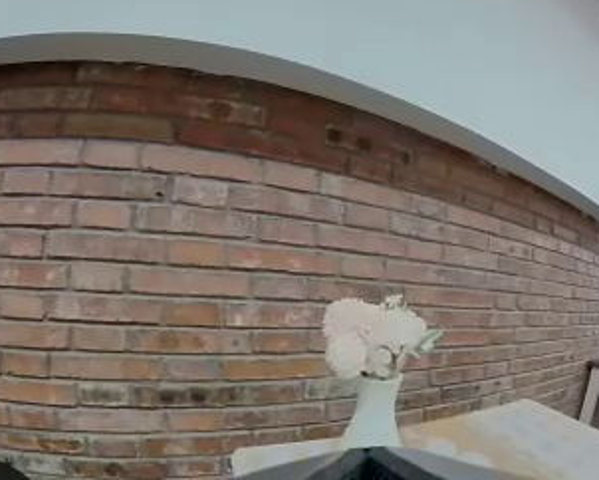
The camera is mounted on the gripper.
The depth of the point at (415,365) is 720 millimetres.
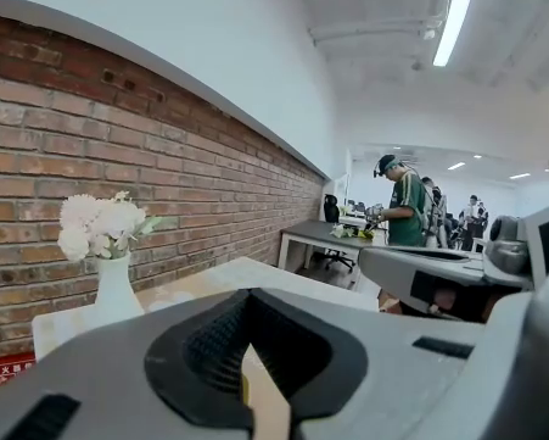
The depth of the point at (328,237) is 1683 millimetres.
